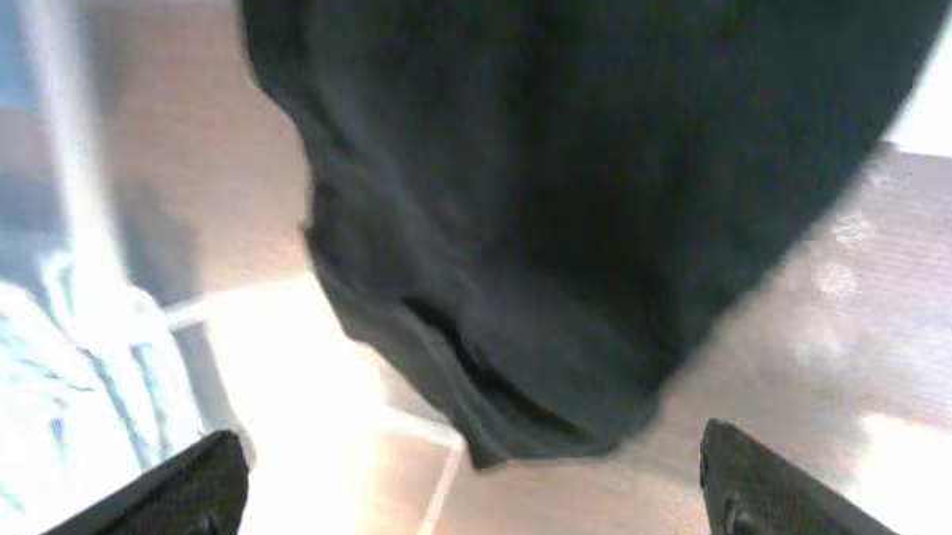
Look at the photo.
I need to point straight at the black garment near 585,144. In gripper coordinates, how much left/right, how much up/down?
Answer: right: 42 millimeters, up: 39 millimeters
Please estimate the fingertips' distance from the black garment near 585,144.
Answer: 112 millimeters
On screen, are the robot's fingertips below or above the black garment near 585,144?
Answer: below
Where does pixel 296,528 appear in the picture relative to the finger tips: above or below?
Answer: below
